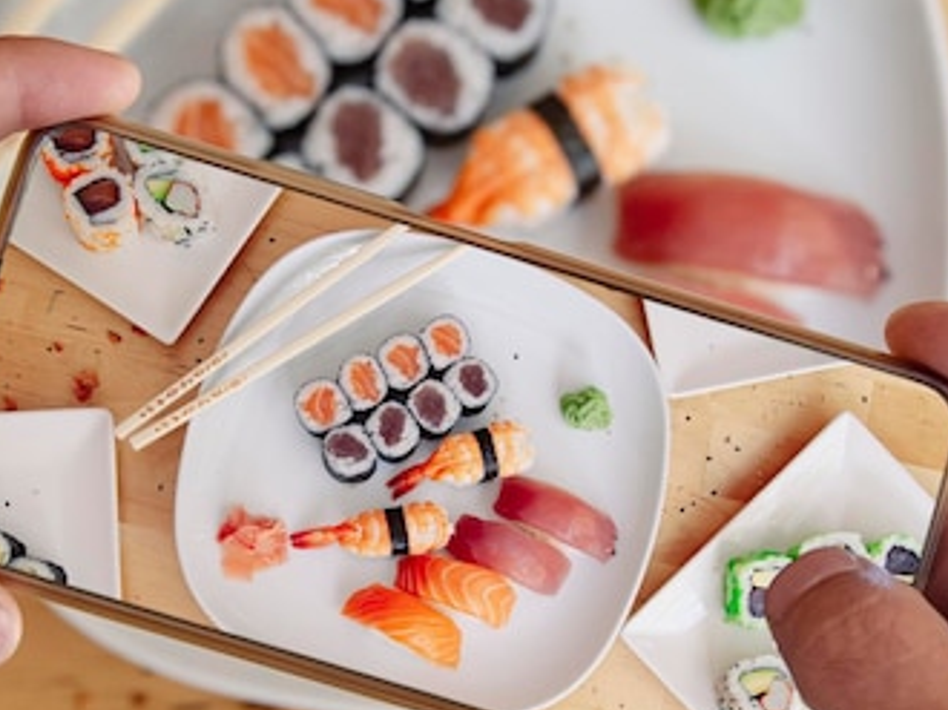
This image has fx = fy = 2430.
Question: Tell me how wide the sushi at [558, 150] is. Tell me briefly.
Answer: About 2.4 centimetres, judging by the image.

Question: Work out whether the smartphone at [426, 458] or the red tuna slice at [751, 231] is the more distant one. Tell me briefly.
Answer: The red tuna slice lies farther out.

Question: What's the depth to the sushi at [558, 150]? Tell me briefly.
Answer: I'd estimate 55.9 centimetres.

